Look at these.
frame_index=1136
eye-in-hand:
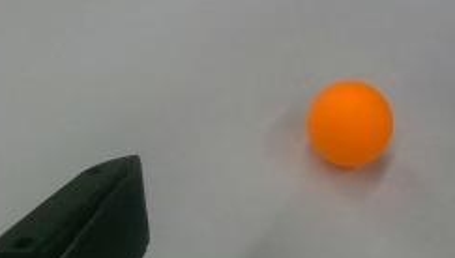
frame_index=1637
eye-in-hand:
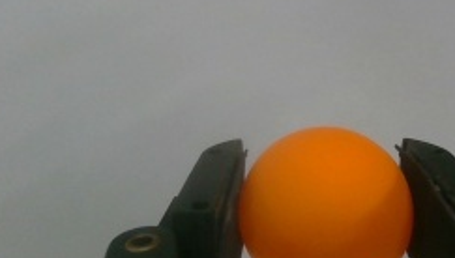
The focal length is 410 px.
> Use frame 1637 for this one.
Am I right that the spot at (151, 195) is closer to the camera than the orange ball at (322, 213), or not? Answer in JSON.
{"result": false}
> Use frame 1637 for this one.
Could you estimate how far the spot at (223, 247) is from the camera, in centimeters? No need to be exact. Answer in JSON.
{"result_cm": 8}
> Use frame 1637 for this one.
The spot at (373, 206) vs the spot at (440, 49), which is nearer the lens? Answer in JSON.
{"result": "spot at (373, 206)"}
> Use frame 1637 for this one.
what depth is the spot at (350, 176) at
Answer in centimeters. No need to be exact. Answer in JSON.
{"result_cm": 7}
